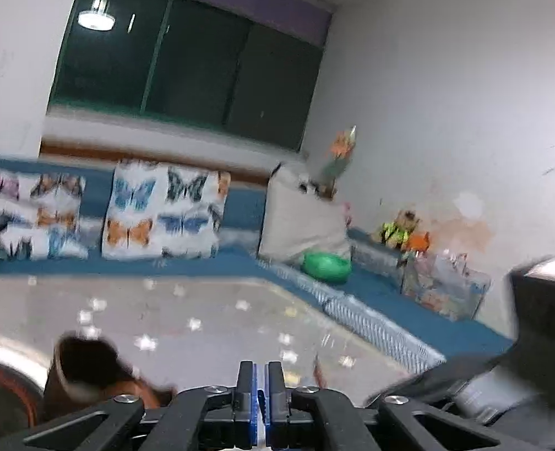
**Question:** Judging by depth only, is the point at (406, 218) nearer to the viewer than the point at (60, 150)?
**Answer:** No.

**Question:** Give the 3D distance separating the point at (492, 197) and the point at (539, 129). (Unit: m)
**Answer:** 0.47

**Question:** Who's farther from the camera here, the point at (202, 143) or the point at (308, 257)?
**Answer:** point at (202, 143)

